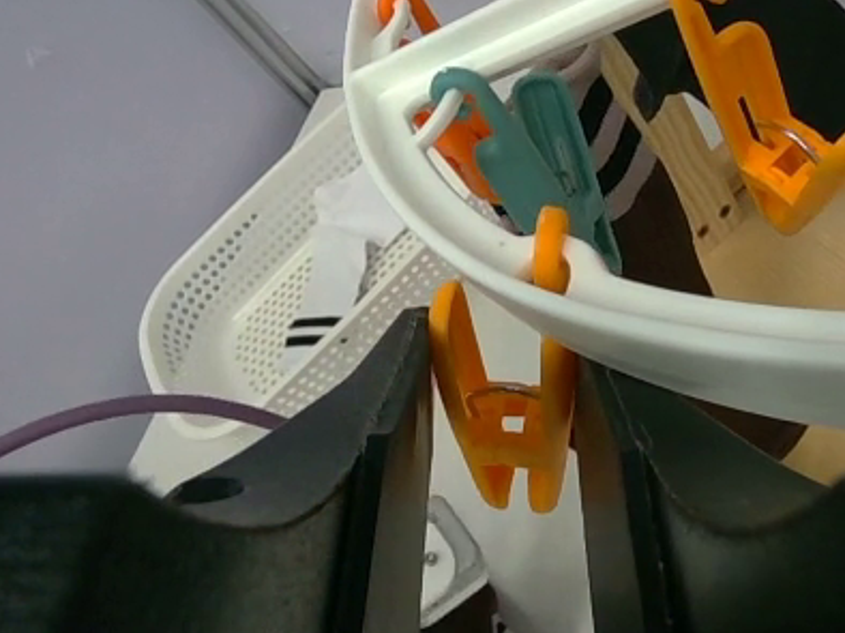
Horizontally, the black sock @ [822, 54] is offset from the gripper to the right.
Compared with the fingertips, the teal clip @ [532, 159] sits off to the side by 0.5 centimetres to the right.
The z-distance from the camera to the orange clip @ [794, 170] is 17.0 centimetres.
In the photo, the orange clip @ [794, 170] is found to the right of the gripper.
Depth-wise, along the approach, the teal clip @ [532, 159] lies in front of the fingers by 3.2 centimetres.
